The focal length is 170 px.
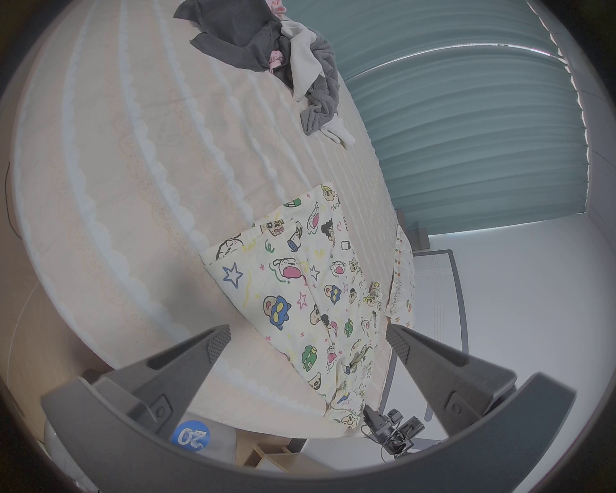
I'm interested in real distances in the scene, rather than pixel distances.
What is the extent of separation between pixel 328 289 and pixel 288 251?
0.143 meters

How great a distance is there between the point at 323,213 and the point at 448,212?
1.711m

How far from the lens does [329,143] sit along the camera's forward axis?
0.442 m

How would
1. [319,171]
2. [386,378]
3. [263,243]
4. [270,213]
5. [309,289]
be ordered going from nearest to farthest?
[263,243] → [270,213] → [309,289] → [319,171] → [386,378]

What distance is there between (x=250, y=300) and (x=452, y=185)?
1.796 m

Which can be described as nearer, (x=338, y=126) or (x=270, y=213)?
(x=270, y=213)

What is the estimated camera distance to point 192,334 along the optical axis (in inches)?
5.34

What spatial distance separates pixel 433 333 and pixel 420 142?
1441mm

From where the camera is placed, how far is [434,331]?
2.737 ft

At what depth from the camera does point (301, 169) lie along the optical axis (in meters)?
0.310

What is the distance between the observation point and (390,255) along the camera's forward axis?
880 mm

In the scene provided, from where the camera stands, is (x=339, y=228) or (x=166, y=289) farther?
(x=339, y=228)

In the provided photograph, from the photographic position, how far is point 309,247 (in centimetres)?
30.0

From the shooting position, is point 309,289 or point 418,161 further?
point 418,161

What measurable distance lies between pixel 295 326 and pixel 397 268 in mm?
858

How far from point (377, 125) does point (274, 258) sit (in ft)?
4.913

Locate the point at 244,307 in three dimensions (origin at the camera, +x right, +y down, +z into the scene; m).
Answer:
(-0.072, 0.069, 0.180)

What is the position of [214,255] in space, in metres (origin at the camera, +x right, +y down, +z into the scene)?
(-0.097, 0.009, 0.162)

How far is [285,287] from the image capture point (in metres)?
0.232

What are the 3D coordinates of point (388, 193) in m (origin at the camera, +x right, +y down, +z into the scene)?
(0.622, -0.406, 1.156)

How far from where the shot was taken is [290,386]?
22.2cm

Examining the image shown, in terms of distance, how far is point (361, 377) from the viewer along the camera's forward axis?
17.30 inches

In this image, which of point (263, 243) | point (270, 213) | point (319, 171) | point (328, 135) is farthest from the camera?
point (328, 135)
